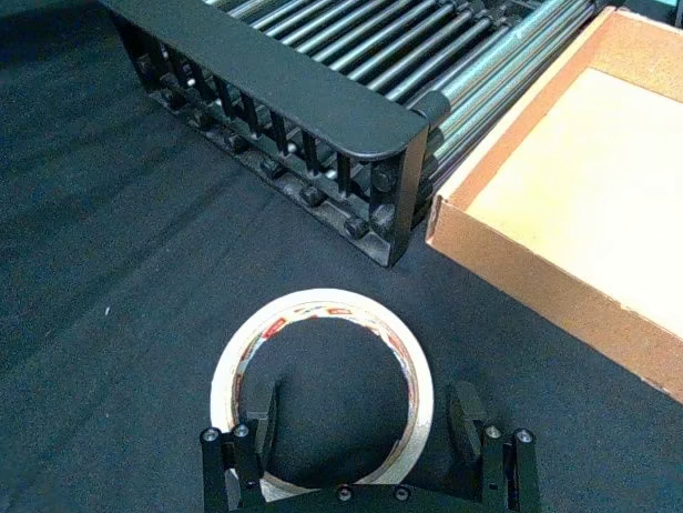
[request] Depth to the white tape near (322, 389), please.
[reply] 18.9 cm
[request] Depth to the point at (488, 444), please.
[reply] 15.0 cm
[request] Depth to the point at (110, 51), please.
[reply] 34.4 cm
[request] Depth to the point at (371, 114), please.
[reply] 15.4 cm
[request] Depth to the point at (322, 16), please.
[reply] 33.2 cm
[request] Depth to the point at (16, 261), please.
[reply] 23.3 cm
[request] What's the distance to the point at (213, 333) from the camera position?
[reply] 20.5 cm
[request] Is it more than 40 cm from the camera to the point at (98, 254)? Yes or no?
[reply] no
